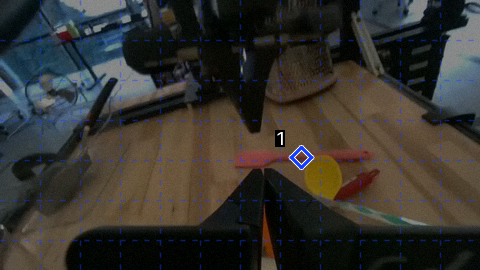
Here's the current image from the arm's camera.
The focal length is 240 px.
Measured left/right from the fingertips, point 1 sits 0.080 metres to the right.
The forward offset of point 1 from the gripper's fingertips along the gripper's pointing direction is 0.246 metres.
